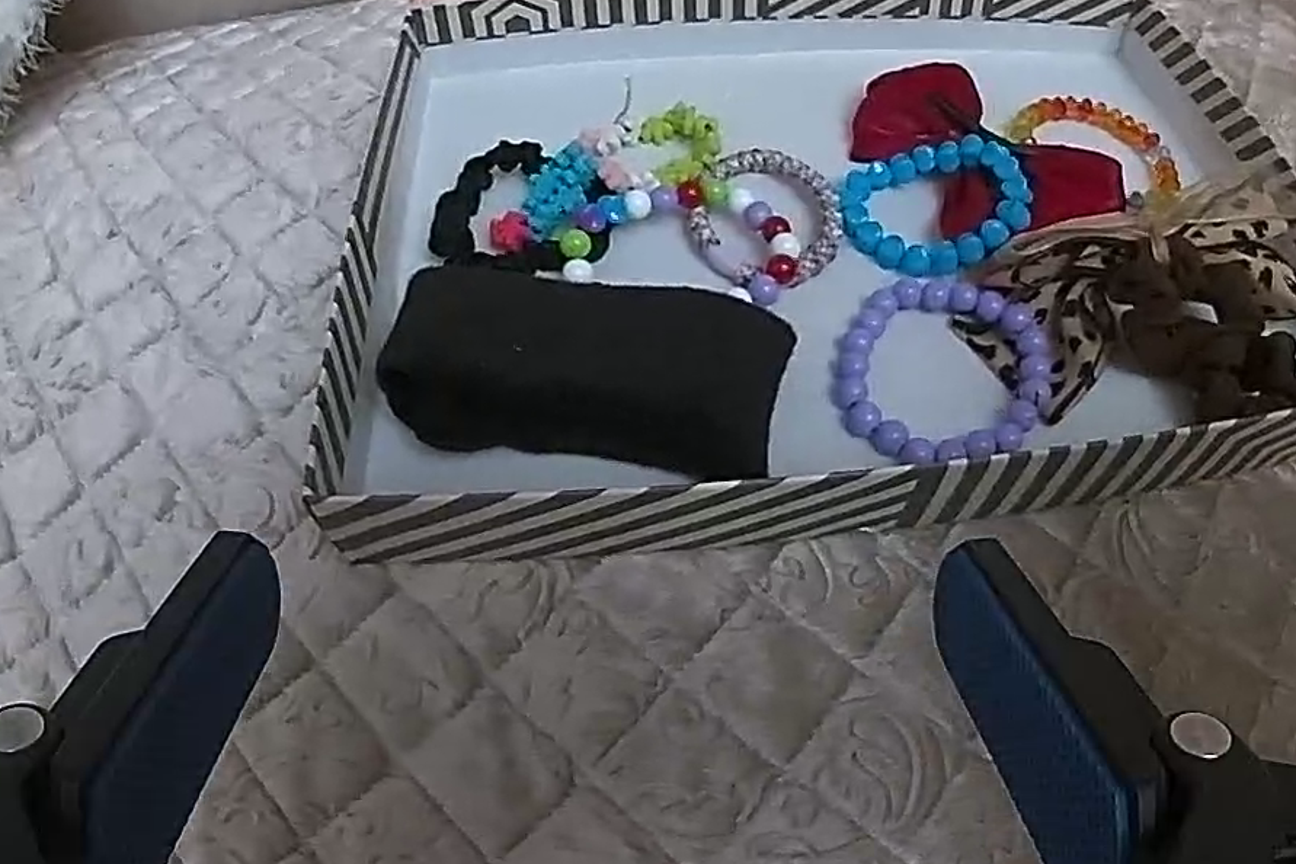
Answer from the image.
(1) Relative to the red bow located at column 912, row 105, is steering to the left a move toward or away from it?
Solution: Away from.
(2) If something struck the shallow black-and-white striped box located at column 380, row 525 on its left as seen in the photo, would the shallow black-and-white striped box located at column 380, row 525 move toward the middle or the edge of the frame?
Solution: The middle.
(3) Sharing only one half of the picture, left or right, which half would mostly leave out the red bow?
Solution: Left.
